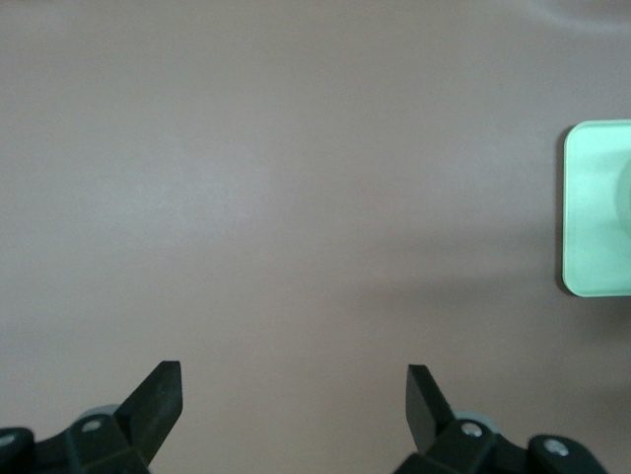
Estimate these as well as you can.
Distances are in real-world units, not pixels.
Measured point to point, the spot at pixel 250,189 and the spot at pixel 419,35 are 34.3 centimeters apart.
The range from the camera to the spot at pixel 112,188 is 57.9 centimeters.
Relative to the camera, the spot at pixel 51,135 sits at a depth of 57.4 centimeters.
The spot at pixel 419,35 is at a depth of 57.0 centimeters.
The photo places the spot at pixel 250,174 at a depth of 57.9 centimeters.
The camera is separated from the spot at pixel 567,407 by 60.1 centimeters.
